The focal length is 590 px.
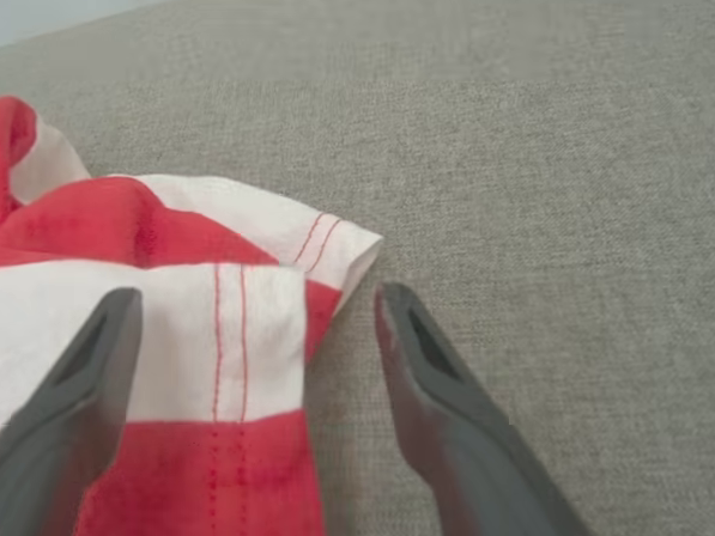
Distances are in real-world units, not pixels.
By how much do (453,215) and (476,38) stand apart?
67 mm

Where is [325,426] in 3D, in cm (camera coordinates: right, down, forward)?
(-0.7, 3.1, 11.7)

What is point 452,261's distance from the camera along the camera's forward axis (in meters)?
0.131

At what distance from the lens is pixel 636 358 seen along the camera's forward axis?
11.8 cm

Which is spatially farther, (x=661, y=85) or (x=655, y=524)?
(x=661, y=85)

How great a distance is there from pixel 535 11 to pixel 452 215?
0.272 feet

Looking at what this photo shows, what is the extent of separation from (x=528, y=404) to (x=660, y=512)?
2.6 centimetres

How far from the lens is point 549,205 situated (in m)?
0.137

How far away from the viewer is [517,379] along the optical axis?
11.7cm

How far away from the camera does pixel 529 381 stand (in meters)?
0.117

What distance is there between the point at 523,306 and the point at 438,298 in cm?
1.7

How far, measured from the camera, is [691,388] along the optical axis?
115 mm

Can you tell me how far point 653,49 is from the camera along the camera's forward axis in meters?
0.165

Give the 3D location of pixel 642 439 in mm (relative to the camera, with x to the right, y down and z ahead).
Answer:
(49, 30, 110)

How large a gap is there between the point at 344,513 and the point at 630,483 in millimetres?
49

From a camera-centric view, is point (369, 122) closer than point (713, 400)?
No

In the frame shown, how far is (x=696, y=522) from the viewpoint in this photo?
0.103m

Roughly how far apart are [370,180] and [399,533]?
0.080 m

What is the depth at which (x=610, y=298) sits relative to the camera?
12.5cm

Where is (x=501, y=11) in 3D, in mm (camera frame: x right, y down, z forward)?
(43, -77, 180)
